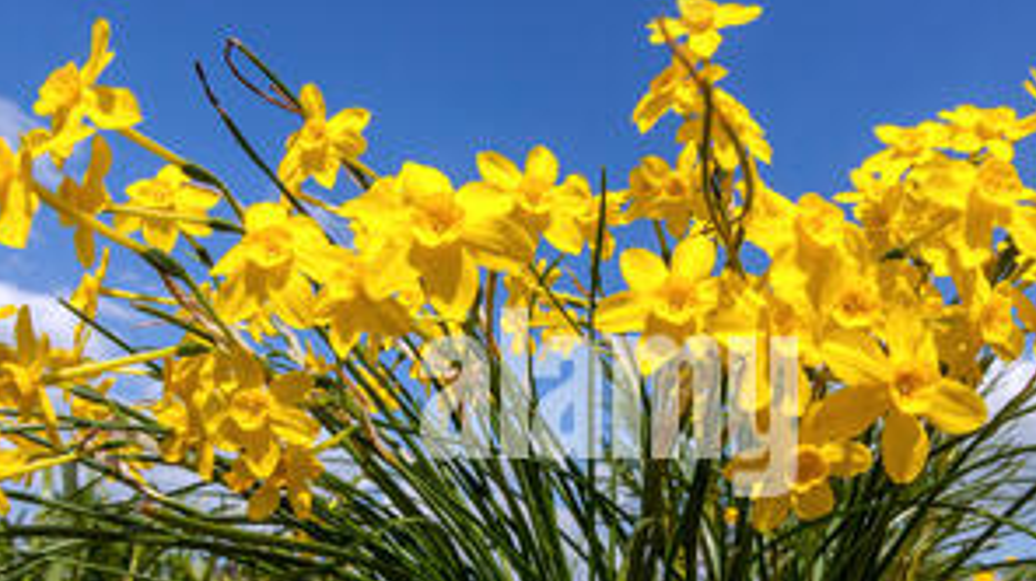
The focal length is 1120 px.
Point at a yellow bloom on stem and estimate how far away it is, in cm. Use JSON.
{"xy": [904, 390], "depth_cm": 21.0}
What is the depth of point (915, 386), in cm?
20.9
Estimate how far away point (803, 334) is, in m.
0.209
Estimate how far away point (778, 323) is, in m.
0.212
